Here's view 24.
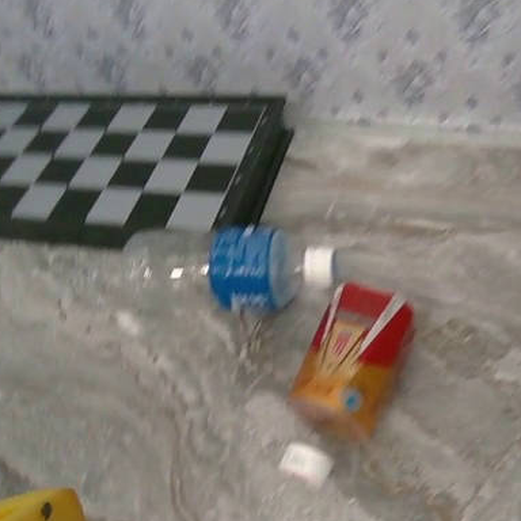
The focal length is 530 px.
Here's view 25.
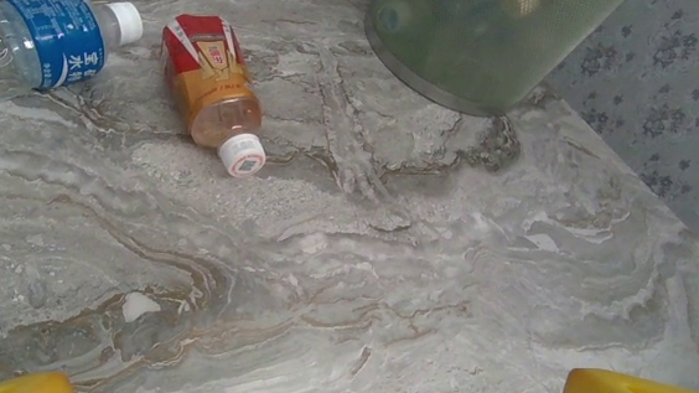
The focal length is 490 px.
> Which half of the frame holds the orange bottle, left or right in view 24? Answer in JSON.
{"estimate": "right"}
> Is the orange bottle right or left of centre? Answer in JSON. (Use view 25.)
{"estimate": "left"}
